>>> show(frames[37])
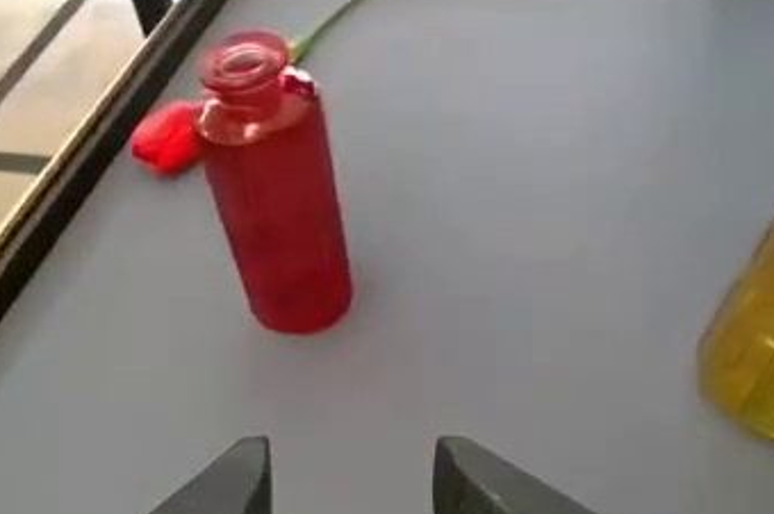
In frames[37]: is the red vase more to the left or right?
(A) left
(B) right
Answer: A
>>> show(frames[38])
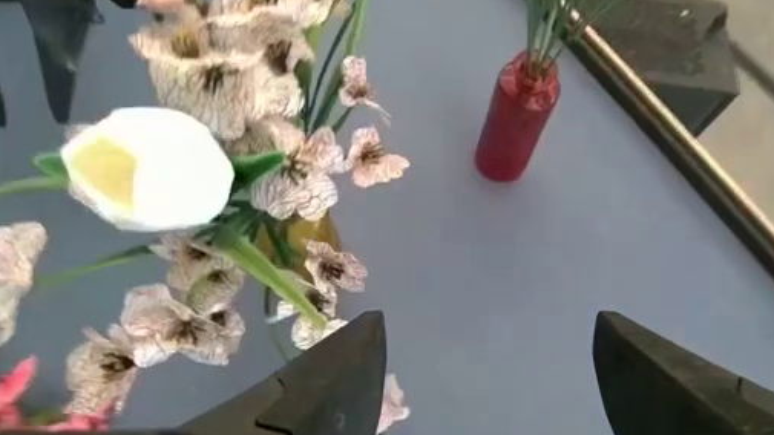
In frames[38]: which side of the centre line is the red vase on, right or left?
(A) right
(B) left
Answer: A
